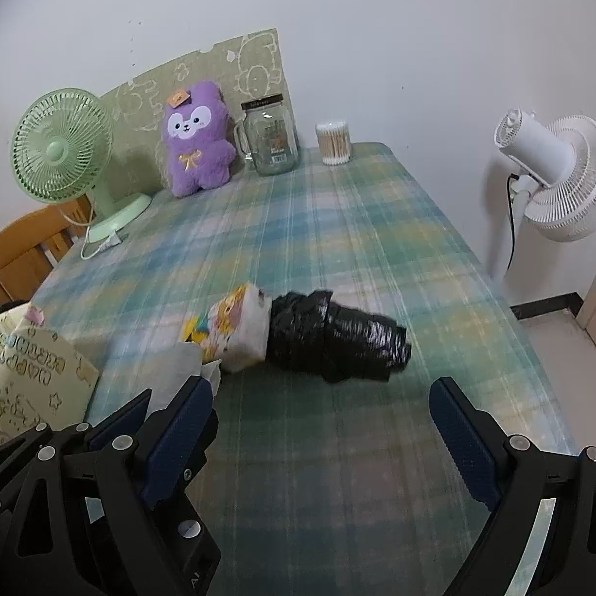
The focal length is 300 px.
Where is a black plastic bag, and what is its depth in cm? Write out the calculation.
Location: (315, 336)
Endpoints: (271, 319), (408, 359)
Apparent size = sqrt((408 - 271)^2 + (359 - 319)^2) = 143 px
Real size: about 8.8 cm
Distance from the camera = focal length * real size / apparent size = 300 * 8.8 / 143 = 18.5 cm
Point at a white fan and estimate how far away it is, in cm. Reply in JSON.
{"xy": [566, 188], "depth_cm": 38.8}
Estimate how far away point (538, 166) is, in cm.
40.7
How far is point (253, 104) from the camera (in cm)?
39.9
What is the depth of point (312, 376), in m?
0.193
